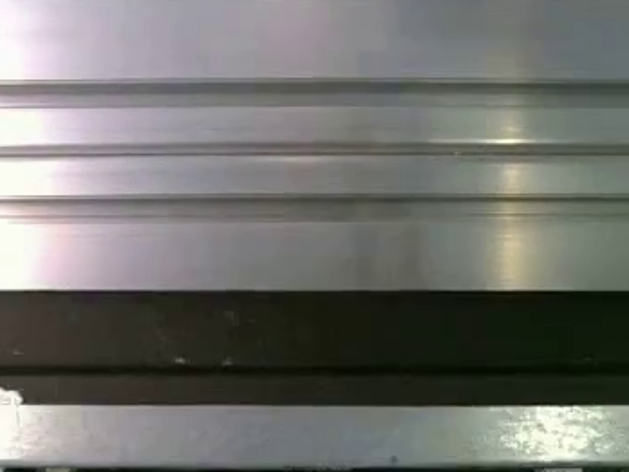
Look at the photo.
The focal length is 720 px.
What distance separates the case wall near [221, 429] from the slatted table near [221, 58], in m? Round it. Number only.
0.20
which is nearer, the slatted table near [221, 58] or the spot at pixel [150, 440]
spot at pixel [150, 440]
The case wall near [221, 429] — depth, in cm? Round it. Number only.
7
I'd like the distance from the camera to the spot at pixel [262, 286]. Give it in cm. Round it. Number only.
25
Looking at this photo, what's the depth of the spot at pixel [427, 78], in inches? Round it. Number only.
10
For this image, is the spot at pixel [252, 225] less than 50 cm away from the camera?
yes
